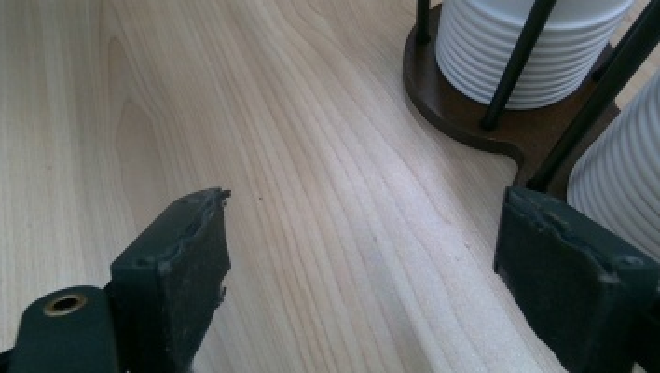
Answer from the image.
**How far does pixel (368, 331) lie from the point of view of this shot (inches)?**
It's roughly 6.6 in from the lens.

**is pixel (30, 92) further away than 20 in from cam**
No.

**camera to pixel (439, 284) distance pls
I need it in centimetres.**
It's 17.4 cm away.

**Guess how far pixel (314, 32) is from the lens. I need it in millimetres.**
Approximately 253 mm.

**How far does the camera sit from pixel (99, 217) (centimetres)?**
20.6 cm from the camera.

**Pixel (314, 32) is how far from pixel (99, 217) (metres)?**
Approximately 0.162 m.

